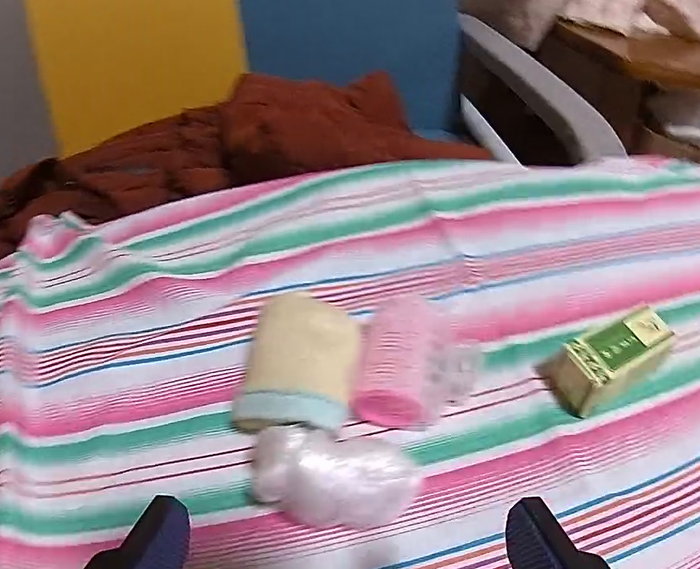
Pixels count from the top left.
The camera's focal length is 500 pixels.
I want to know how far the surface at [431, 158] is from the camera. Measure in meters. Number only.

0.409

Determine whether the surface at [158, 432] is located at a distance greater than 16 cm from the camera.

yep

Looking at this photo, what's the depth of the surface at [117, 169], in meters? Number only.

0.677

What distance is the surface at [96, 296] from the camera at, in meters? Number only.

0.322

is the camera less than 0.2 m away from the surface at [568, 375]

nope

